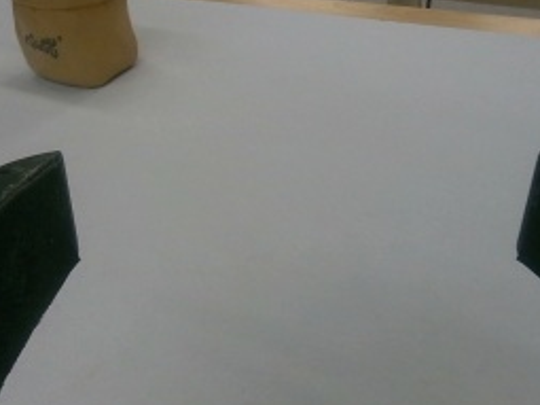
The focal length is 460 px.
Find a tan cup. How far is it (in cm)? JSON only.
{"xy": [68, 9], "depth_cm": 29.8}
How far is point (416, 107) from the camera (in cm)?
29.2
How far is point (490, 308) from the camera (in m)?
0.17
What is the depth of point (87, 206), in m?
0.23
